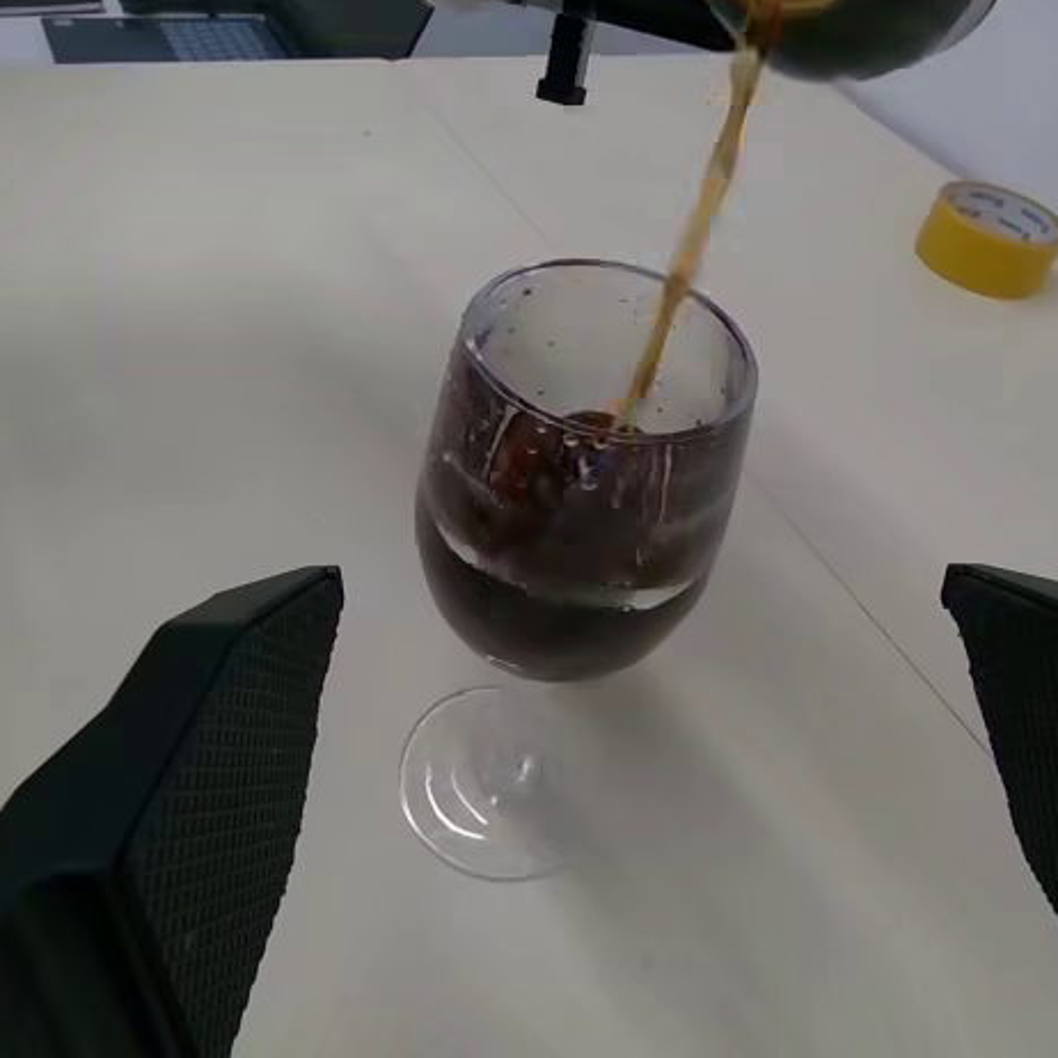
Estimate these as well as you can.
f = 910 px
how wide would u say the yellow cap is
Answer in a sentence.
Width-wise, the yellow cap comes in at 8.3 centimetres.

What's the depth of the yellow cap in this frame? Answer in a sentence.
The distance from the camera to the yellow cap is 56.2 centimetres.

